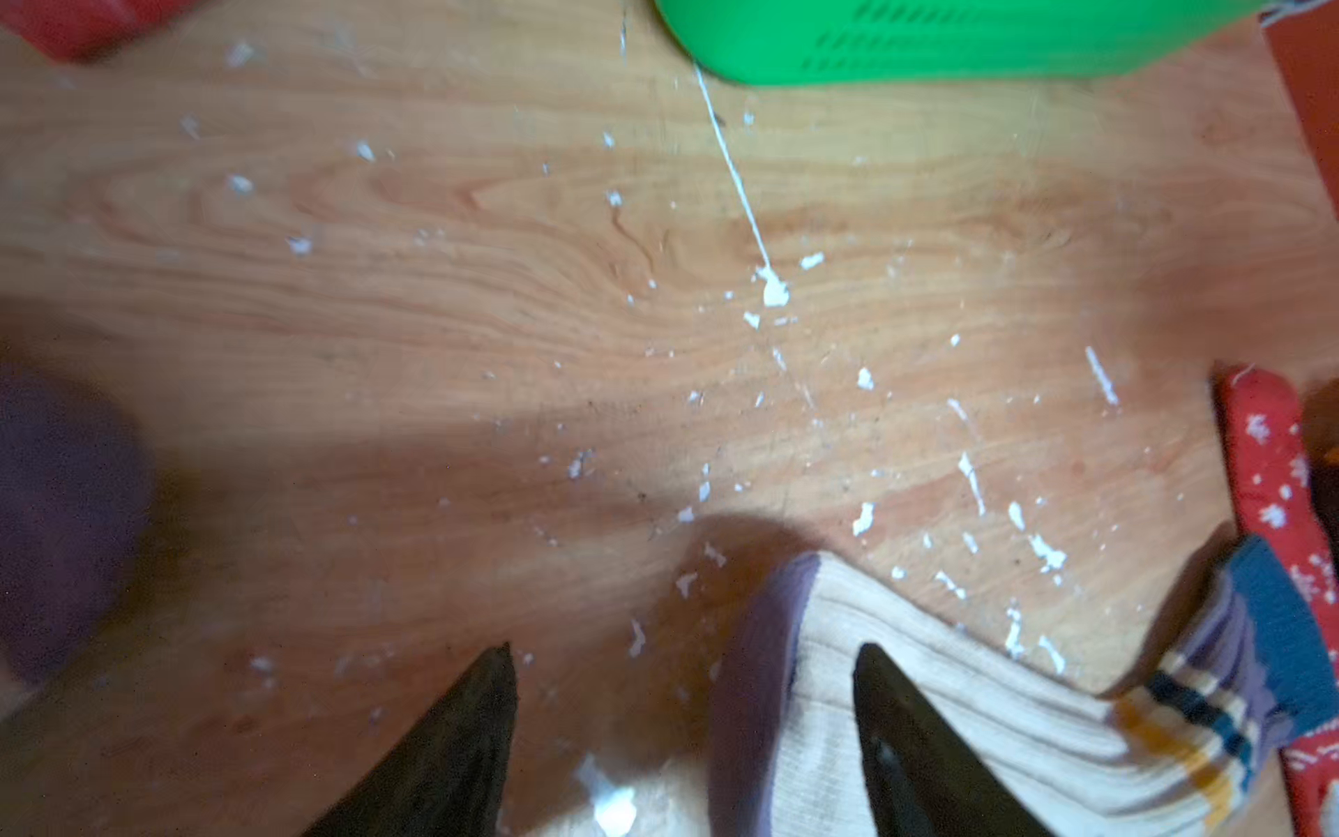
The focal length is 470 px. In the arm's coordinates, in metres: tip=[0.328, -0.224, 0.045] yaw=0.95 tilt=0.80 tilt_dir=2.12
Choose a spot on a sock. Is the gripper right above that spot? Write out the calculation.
Sock: pixel (1146, 762)
Going straight down, the gripper lands at: (637, 643)
Gap right in the image ≈ 0.189 m
Gap up in the image ≈ -0.051 m
Image right, in the arm's axes = (cos(yaw), sin(yaw)) = (cos(0.95), sin(0.95)) = (0.582, 0.813)
Image up, in the arm's axes = (-sin(yaw), cos(yaw)) = (-0.813, 0.582)
Move = gap right × image right + gap up × image up = 0.189 × (0.582, 0.813) + (-0.051) × (-0.813, 0.582) = (0.151, 0.124) m
New position = tip + move = (0.328, -0.224) + (0.151, 0.124) = (0.479, -0.100) m
Length of the move = √(0.151² + 0.124²) = 0.195 m
Lined up (within 0.02 m)? 0.195 ≥ 0.02, so no
